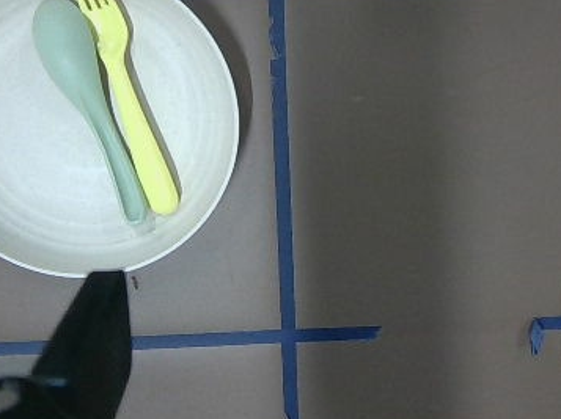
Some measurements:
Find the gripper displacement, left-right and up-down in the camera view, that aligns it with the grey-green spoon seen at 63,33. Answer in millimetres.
left: 155 mm, then up: 24 mm

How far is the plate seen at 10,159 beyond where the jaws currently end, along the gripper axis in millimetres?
298 mm

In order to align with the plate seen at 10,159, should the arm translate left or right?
left

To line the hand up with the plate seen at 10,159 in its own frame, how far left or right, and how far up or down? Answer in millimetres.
left: 199 mm, then down: 57 mm

